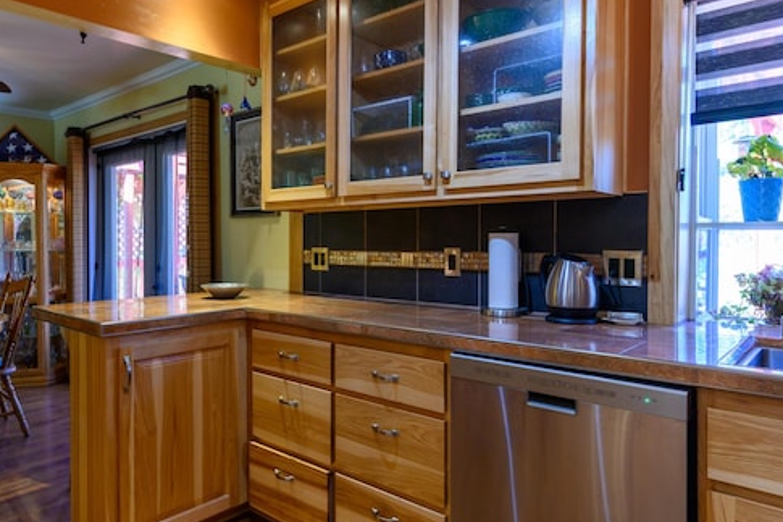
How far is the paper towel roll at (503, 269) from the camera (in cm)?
199.2
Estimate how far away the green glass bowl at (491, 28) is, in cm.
190.8
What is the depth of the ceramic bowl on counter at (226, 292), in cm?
253.1
